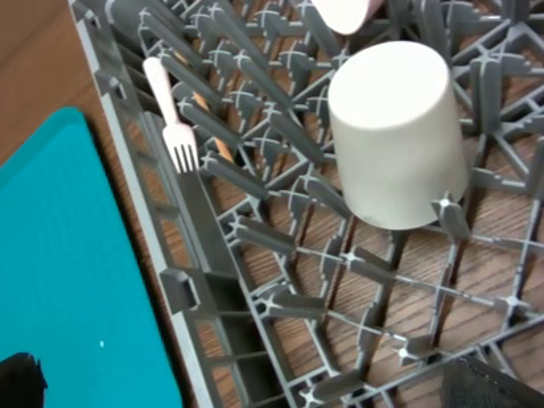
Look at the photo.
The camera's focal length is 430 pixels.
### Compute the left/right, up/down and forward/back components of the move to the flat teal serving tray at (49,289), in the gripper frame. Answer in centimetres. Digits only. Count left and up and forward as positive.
[21.6, -19.6, 32.7]

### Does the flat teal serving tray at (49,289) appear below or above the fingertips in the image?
above

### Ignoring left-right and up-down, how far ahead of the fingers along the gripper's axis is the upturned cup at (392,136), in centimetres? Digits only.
12.8

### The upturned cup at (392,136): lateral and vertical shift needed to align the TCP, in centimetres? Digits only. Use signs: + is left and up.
[-7.0, 2.4]

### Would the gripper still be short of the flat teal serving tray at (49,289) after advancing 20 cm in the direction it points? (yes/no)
yes

